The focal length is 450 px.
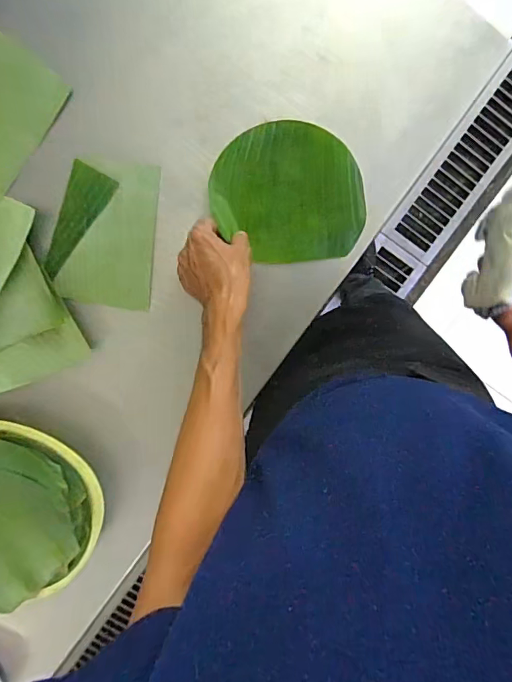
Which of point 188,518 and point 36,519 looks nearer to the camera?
point 188,518

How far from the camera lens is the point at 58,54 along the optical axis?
52.1 cm

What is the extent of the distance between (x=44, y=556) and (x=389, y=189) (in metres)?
0.66

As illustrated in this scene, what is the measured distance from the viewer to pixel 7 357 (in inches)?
25.19

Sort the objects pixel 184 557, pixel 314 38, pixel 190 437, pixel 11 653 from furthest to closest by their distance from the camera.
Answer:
1. pixel 11 653
2. pixel 314 38
3. pixel 190 437
4. pixel 184 557

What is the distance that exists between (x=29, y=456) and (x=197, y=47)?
0.55 meters

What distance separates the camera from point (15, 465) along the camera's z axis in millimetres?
638

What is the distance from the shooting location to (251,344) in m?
0.60

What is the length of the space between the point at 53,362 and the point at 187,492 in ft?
1.09

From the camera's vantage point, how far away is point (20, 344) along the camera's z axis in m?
0.63

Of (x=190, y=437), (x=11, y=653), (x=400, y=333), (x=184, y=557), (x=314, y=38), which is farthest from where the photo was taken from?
(x=11, y=653)

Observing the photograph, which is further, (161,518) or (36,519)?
(36,519)

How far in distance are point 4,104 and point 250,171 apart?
289mm

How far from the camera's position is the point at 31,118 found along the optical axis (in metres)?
0.54

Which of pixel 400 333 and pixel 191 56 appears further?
pixel 400 333

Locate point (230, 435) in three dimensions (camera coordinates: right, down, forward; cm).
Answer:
(-2.1, 8.4, 43.5)

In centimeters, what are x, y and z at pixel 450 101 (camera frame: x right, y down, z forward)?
(23.7, -29.3, 49.9)

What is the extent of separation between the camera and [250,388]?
2.010 ft

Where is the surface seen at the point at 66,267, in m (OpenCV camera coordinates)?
(-0.233, -0.097, 0.588)

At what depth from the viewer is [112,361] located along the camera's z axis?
2.056 feet

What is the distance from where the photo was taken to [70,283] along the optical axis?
0.59m

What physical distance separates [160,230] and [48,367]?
0.797ft

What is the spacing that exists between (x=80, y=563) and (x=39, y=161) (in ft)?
1.71
